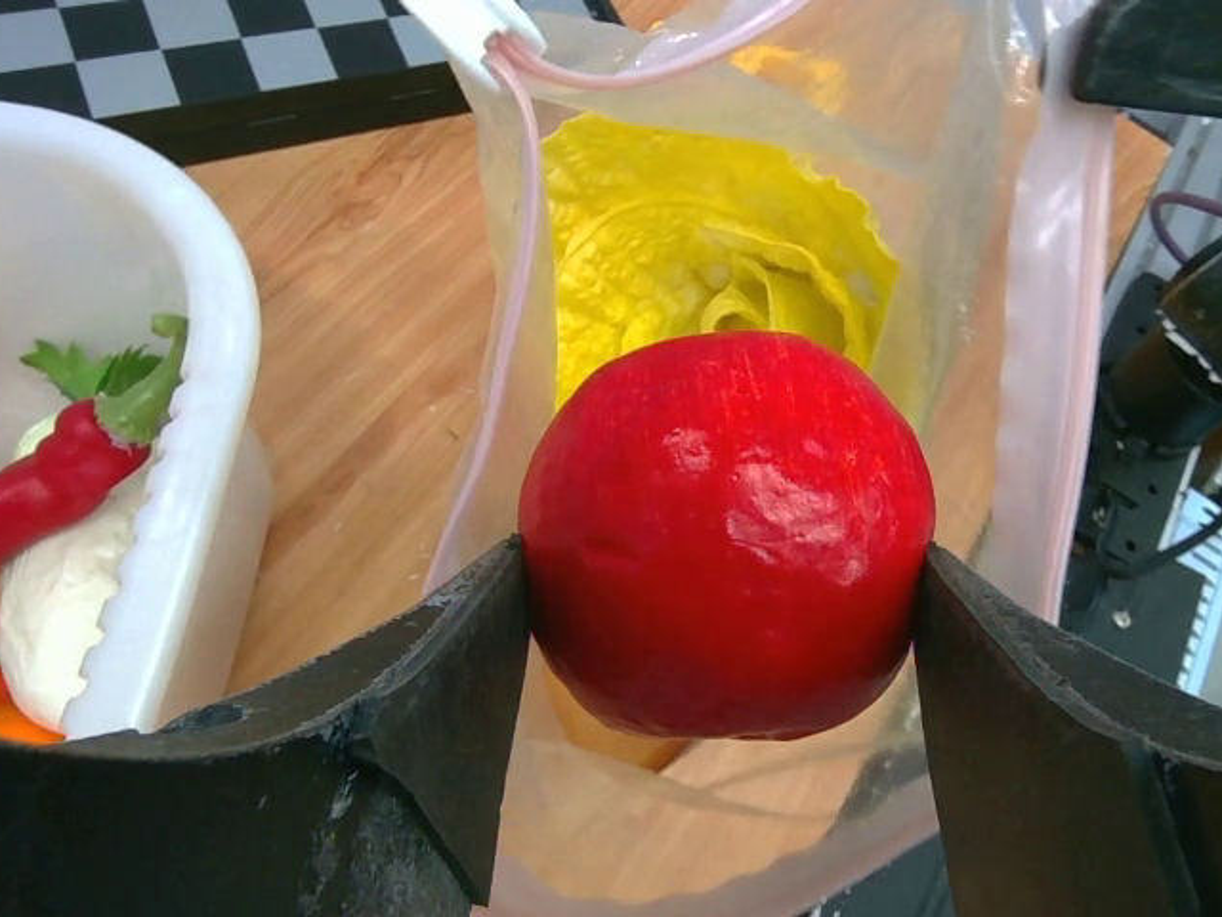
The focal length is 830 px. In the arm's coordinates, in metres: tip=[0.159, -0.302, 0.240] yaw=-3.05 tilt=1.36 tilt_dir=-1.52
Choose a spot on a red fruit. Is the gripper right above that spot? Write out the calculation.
Red fruit: pixel (726, 532)
Spot straight below the gripper: (726, 562)
Error right in the picture: about -0.006 m
Error up in the picture: about -0.007 m (measured in the arm's xy plane; from this camera angle, the point appears above the landing spot)
Picture right, in the arm's axes = (cos(yaw), sin(yaw)) = (cos(-3.05), sin(-3.05)) = (-0.996, -0.091)
Picture up, in the arm's axes = (-sin(yaw), cos(yaw)) = (0.091, -0.996)
Move = error right * picture right + error up * picture up = -0.006 * (-0.996, -0.091) + (-0.007) * (0.091, -0.996) = (0.005, 0.008) m
Goal = tip + move = (0.159, -0.302) + (0.005, 0.008) = (0.164, -0.294) m
Distance to move = sqrt(0.005^2 + 0.008^2) = 0.009 m
Lined up (within 0.02 m)? 0.009 < 0.02, so yes
